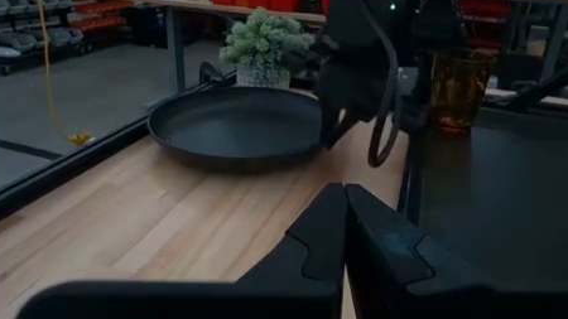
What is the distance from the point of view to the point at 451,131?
609 millimetres

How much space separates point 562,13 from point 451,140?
2013 millimetres

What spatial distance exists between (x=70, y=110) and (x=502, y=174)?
122.37 inches

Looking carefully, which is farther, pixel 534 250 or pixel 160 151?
pixel 160 151

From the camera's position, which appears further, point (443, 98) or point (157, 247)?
point (443, 98)

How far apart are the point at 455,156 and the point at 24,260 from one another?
0.48m

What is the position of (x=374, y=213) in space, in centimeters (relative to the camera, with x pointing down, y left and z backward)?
(1.1, -1.9, -8.6)

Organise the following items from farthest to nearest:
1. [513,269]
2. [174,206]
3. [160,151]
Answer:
[160,151]
[174,206]
[513,269]

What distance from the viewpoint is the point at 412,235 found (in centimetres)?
7.5

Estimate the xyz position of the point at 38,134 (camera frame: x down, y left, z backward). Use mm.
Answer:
(-160, 1513, -2618)

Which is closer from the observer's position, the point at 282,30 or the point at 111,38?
the point at 282,30

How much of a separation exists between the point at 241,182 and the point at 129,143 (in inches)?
7.02

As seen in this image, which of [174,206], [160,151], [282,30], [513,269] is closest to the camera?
[513,269]

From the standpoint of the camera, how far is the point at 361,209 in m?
0.09

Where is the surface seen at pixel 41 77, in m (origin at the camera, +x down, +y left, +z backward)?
(-0.718, 2.107, -3.651)

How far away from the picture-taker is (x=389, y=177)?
488 millimetres

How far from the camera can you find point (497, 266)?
343mm

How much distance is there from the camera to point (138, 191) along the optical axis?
446 millimetres

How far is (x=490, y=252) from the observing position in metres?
0.36

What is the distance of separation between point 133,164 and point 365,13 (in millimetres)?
320

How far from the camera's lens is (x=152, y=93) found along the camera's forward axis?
338.0cm

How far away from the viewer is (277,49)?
68.3 cm

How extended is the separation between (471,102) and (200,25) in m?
4.50
